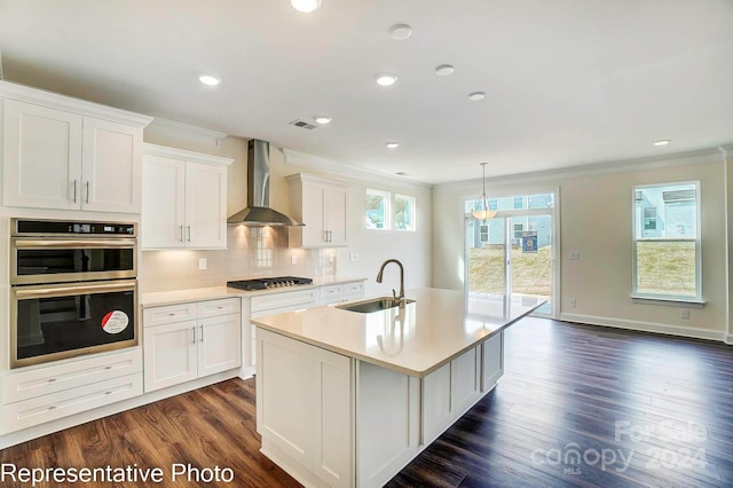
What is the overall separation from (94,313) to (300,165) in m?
3.01

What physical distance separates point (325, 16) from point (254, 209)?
2561mm

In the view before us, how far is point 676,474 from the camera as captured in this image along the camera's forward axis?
2033mm

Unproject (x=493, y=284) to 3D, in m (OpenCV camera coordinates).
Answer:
(2.48, 0.80, 6.77)

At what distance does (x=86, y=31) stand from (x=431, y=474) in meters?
3.33

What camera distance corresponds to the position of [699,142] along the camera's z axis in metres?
4.38

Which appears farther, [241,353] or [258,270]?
[258,270]

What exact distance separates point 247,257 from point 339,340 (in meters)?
2.86

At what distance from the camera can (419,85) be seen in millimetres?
2738

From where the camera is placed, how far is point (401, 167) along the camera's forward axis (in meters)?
5.72

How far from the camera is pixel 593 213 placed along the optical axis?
564 centimetres

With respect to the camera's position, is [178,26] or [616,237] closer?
[178,26]

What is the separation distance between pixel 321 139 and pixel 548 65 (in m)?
2.51

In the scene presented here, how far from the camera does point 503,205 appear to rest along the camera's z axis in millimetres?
6629

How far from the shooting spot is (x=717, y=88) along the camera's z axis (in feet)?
9.29

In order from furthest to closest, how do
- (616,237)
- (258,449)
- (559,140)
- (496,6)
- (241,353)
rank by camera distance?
(616,237) → (559,140) → (241,353) → (258,449) → (496,6)

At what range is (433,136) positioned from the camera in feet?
13.4

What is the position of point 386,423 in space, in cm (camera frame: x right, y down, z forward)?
(11, 98, 189)

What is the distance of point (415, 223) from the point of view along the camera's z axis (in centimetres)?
716

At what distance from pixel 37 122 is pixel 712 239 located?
7.45m

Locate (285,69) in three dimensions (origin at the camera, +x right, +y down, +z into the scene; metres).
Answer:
(-0.59, -1.27, 2.51)

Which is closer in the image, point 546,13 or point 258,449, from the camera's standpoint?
point 546,13

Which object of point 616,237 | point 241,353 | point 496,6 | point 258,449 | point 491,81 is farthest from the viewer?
point 616,237
